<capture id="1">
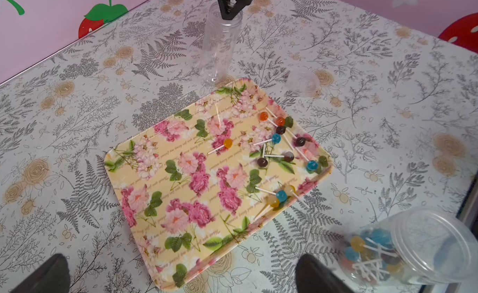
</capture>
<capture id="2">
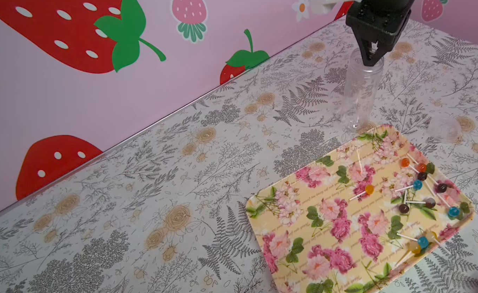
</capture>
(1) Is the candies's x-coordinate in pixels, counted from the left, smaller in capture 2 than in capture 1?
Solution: no
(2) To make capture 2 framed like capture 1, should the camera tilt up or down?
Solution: down
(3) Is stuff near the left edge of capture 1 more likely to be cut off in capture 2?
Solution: no
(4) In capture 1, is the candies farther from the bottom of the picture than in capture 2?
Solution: yes
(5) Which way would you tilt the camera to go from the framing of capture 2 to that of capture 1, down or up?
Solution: down
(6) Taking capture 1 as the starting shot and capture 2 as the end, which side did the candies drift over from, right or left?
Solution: left
